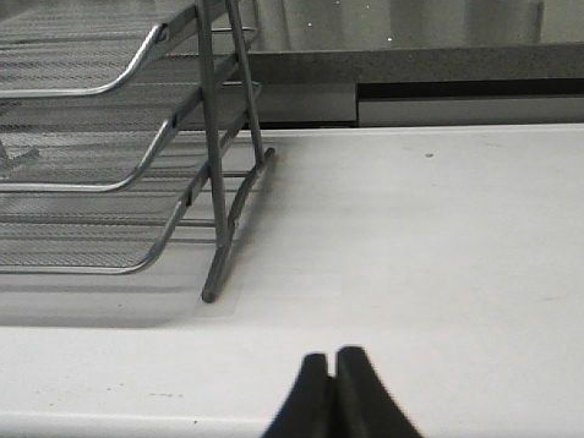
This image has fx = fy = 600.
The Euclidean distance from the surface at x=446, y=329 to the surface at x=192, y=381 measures 168 mm.
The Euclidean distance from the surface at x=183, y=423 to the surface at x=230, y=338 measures 73 mm.
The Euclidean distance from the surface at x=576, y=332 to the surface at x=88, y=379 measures 313 mm.
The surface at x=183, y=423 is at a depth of 348 mm.
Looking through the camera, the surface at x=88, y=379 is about 384 mm away.
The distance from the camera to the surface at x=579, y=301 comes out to 412 mm.
